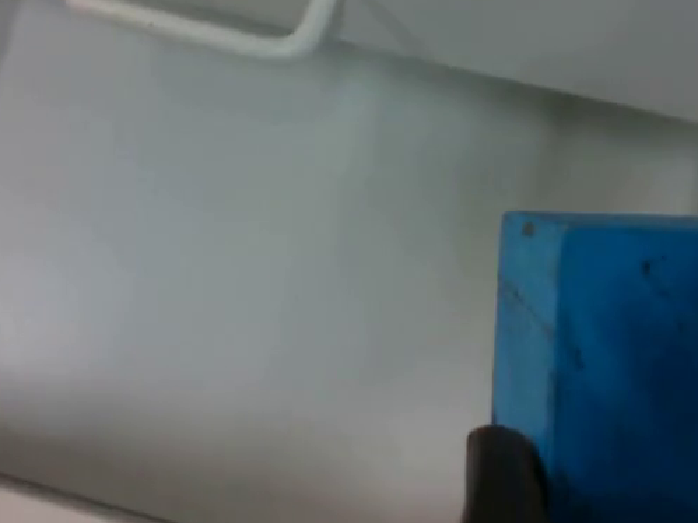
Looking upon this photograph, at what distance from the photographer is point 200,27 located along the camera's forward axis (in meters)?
0.212

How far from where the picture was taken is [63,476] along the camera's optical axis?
315 mm

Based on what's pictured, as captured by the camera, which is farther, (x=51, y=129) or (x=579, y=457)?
(x=51, y=129)

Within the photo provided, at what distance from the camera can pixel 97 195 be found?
1.138 feet

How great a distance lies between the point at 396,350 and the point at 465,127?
9.0cm

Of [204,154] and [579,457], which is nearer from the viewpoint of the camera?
[579,457]

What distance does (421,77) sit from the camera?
33.5 centimetres

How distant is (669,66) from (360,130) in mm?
149

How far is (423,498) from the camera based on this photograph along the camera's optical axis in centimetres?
30.1

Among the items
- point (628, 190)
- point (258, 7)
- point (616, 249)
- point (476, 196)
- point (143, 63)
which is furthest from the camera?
point (143, 63)

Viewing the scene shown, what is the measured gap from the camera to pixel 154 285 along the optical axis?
33.4cm

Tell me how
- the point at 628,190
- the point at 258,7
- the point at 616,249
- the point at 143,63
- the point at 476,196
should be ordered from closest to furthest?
1. the point at 616,249
2. the point at 258,7
3. the point at 628,190
4. the point at 476,196
5. the point at 143,63

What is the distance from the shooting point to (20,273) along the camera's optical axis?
1.119 feet

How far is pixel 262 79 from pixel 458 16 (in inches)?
5.70

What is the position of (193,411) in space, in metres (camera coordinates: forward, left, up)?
(0.318, 0.057, -0.056)

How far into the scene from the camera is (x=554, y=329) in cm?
10.0

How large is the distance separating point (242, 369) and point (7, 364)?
0.090m

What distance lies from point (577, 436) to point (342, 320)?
22.5cm

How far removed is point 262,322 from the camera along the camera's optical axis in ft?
1.069

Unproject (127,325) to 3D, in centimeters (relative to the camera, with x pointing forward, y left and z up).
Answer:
(33.0, 8.4, -2.4)

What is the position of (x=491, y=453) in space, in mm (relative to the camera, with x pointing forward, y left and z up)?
(104, -17, -24)

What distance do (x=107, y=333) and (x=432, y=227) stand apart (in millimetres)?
131

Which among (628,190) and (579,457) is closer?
(579,457)
